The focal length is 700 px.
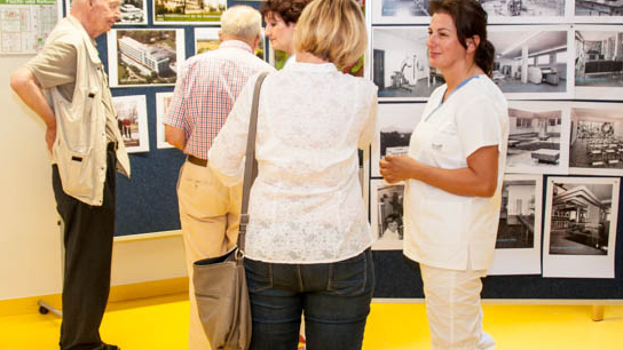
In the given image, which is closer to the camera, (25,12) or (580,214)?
(580,214)

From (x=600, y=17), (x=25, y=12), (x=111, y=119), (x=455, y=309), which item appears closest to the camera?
(x=455, y=309)

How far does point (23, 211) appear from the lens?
13.7 ft

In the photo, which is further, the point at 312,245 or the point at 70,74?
the point at 70,74

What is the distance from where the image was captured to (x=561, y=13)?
9.06 feet

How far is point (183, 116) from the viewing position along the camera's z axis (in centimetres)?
278

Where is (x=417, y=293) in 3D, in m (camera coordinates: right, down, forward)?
(0.44, 0.49, 2.94)

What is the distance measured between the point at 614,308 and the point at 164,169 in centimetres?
293

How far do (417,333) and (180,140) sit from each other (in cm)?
190

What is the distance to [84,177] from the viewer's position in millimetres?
3094

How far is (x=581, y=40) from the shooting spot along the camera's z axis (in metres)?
2.78

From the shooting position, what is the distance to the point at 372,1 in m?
2.70

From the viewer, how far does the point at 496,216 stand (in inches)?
90.3

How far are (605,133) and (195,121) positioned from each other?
64.7 inches

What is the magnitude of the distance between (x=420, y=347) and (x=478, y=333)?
149cm

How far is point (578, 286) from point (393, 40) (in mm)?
1286

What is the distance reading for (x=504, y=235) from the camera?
9.43 feet

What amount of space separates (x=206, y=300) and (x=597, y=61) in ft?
6.15

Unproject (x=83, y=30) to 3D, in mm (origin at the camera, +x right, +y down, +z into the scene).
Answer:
(-1037, -657, 3173)

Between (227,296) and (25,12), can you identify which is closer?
(227,296)

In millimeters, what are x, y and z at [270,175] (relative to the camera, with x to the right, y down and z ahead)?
(-103, 1, 1783)

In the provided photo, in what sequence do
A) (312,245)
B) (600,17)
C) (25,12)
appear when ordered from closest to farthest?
(312,245), (600,17), (25,12)

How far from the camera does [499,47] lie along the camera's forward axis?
9.08 feet
